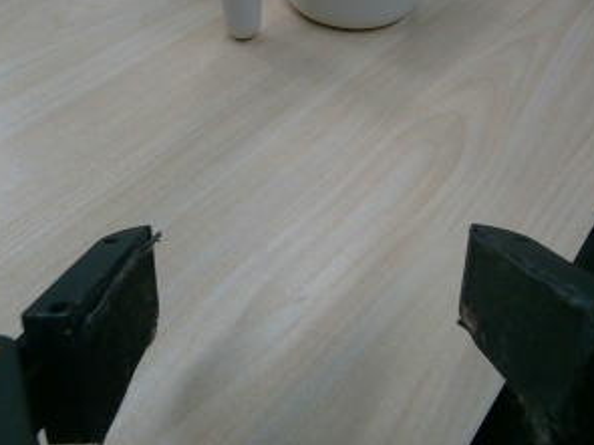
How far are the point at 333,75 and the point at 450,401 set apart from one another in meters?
0.143

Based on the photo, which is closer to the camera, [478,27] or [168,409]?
[168,409]

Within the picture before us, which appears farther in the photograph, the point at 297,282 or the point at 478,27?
the point at 478,27

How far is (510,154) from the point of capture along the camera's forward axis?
0.178 m

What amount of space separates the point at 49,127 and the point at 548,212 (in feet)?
0.641

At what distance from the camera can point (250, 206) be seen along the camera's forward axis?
0.511 feet

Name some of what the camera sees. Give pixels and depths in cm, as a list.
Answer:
- holder (240, 9): 19.5 cm

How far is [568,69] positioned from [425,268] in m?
0.140

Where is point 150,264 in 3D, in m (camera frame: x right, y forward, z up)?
(-0.030, 0.089, -0.009)

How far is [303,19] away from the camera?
225 millimetres

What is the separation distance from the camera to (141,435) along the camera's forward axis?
0.112m

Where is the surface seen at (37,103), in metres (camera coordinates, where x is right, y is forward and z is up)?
(-0.111, 0.180, 0.051)

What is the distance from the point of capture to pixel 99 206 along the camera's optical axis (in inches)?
5.98

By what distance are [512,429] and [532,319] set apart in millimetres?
61

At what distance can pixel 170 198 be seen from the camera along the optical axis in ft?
0.512

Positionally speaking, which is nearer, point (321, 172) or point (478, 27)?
point (321, 172)

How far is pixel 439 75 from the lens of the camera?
20.4 centimetres

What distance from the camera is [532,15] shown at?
0.238m
